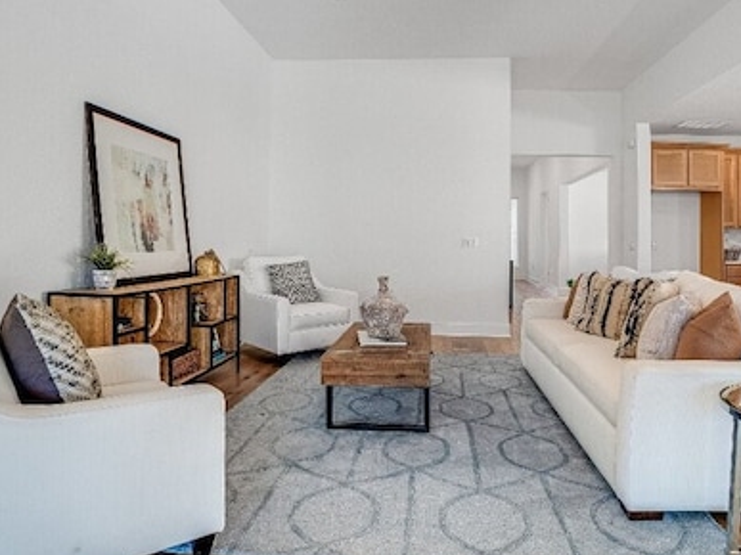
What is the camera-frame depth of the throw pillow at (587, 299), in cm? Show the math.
Edges: (596, 271), (572, 325)
Physical size across the view ≈ 42.8 cm
Apparent size = √((596 − 572)² + (325 − 271)²) = 59 px
Focal length ≈ 560 px
Depth = focal length × physical size / apparent size = 560 × 42.8 / 59 = 406.2 cm
